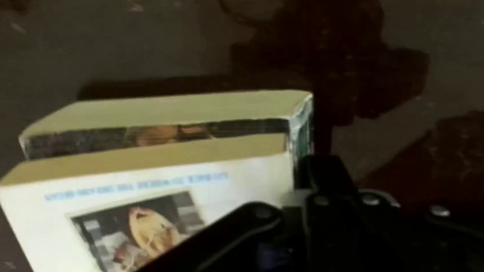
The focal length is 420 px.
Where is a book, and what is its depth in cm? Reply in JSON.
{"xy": [104, 207], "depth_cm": 15.2}
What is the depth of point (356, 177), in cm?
18.7
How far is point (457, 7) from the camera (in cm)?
15.2
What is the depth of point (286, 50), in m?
0.165
